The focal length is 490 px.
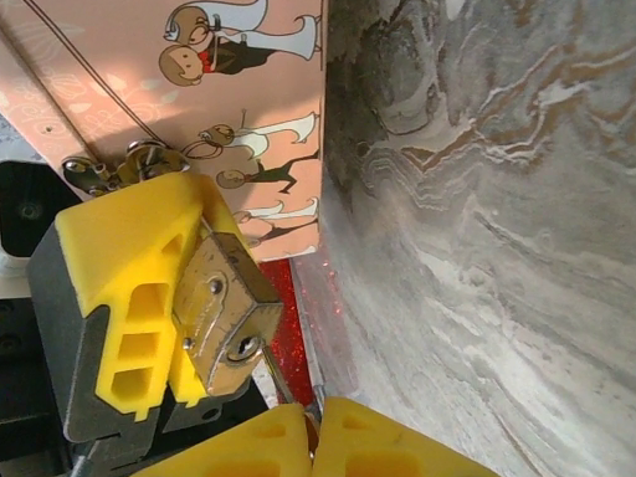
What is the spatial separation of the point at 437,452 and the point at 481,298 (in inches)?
2.38

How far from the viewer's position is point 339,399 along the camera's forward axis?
0.090m

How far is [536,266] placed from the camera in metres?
0.098

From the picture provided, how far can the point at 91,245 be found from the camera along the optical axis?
115 mm

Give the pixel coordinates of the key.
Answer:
[283, 381]

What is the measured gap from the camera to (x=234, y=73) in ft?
0.426

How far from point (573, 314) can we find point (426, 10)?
7.7 cm

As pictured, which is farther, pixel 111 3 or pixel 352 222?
pixel 352 222

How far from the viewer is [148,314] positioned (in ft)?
0.394

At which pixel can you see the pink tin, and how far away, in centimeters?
(267, 108), 14.3 centimeters

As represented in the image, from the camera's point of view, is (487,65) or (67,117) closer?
(487,65)

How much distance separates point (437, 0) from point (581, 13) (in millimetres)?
45

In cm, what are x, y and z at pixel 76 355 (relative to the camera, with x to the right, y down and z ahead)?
(-5.7, 2.8, 11.3)

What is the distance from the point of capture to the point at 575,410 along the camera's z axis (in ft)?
0.314

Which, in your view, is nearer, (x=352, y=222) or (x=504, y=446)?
(x=504, y=446)

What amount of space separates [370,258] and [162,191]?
4.51 inches

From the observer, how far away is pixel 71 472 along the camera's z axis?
130 millimetres

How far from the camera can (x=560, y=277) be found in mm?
91

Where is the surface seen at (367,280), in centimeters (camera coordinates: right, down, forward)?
(2.3, 2.0, 22.7)
